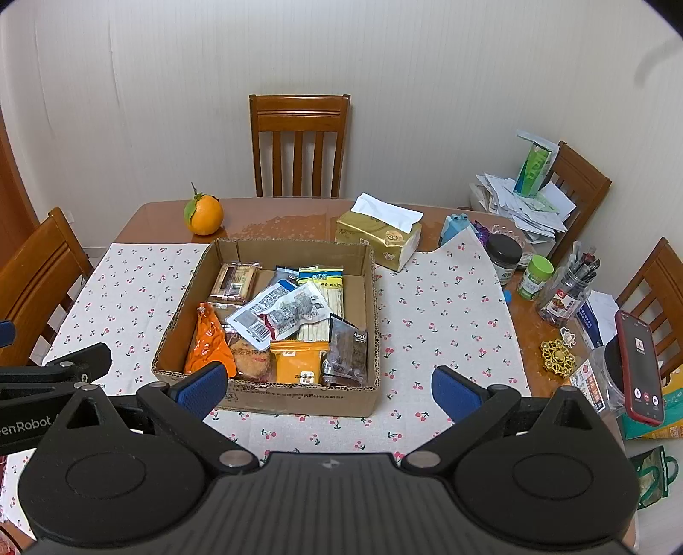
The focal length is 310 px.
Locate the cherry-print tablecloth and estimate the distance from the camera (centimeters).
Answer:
(444,316), 48.2 centimeters

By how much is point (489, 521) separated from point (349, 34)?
4.255 ft

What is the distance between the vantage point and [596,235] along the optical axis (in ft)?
3.06

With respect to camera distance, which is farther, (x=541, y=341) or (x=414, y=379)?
(x=541, y=341)

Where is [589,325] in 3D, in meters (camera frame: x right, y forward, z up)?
(0.696, 0.644, -0.087)

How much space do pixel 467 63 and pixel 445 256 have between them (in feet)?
3.15

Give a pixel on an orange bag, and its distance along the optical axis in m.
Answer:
[209,342], 0.373 m

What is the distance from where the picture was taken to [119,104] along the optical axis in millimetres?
1001

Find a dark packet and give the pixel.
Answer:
(348, 346)

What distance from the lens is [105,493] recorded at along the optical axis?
38 mm

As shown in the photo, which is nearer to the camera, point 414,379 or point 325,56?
point 414,379

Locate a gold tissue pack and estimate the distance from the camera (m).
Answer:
(380, 237), 0.522 m

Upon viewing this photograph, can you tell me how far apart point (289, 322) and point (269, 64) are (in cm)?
108.2

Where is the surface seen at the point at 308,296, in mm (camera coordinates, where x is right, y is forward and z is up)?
(-30, 436, -5)

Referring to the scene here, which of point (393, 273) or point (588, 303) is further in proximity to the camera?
point (588, 303)

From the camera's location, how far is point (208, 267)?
0.46 metres

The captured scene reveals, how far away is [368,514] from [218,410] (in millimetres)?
364

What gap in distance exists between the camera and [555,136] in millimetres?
1075

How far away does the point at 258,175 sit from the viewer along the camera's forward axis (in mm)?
1207

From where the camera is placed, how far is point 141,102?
101.8cm

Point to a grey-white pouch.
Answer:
(261, 318)

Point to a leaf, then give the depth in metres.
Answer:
(190,211), 0.555 metres

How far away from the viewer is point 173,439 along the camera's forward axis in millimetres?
65
